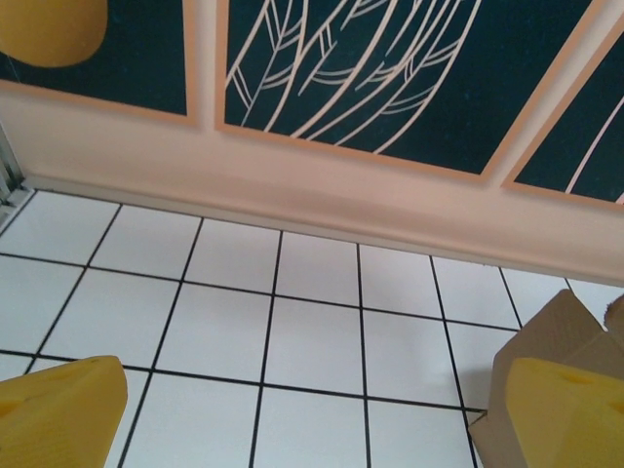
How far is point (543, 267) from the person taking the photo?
0.540 metres

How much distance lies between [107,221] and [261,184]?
0.613ft

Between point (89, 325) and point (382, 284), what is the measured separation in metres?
0.315

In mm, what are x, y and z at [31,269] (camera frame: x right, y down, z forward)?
(-285, 34, 391)

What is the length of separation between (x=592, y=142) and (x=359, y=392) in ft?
1.214

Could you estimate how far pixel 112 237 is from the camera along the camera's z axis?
1.430 feet

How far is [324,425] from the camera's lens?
34.2cm

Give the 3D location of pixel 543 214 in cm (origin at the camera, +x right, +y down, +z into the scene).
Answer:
(30.3, -2.9, 49.6)

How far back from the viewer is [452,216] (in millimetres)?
507

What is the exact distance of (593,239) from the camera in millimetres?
522

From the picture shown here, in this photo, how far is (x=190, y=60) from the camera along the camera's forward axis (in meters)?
0.384

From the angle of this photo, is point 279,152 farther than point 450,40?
Yes

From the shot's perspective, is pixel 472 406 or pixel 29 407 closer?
pixel 29 407

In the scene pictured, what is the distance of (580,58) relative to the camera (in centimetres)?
36.0

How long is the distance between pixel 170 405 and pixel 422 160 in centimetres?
36.5

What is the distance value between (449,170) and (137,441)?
418mm

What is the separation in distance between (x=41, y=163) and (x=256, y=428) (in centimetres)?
41.9

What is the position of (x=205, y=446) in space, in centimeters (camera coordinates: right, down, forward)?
(-8.6, 17.2, 31.4)

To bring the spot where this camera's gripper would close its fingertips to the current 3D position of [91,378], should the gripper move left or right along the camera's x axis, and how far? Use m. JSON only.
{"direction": "left", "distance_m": 0.048}

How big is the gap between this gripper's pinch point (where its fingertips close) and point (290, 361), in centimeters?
29.8

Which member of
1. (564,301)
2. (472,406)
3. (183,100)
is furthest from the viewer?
(183,100)

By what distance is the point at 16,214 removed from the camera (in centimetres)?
43.2

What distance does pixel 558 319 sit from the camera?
24.3 centimetres

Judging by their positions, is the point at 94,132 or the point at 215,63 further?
the point at 94,132

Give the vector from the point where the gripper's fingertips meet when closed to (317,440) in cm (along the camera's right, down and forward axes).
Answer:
(0.5, 14.3, 23.9)

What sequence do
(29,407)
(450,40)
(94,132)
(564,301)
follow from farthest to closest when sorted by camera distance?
(94,132) > (450,40) > (564,301) > (29,407)

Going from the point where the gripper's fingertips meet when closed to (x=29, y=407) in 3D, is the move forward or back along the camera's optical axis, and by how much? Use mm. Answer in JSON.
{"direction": "back", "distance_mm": 27}
